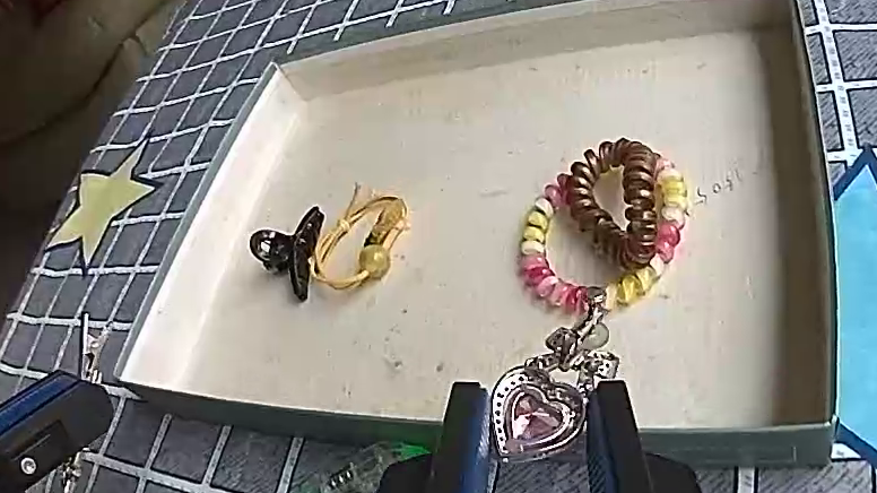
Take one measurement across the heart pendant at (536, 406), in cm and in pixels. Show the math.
Actual size ≈ 1.8 cm
Endpoints: (534, 459), (539, 370)
Size in the image = √((539 - 534)² + (459 - 370)²) = 89 px
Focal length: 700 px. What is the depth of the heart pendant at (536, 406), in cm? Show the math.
Depth = focal length × actual size / size in the image = 700 × 1.8 / 89 = 14.2 cm
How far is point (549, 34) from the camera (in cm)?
33.4
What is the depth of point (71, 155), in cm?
125.4
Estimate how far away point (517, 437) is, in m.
0.137
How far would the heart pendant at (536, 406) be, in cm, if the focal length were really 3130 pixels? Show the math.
Depth = focal length × actual size / size in the image = 3130 × 1.8 / 89 = 63.3 cm
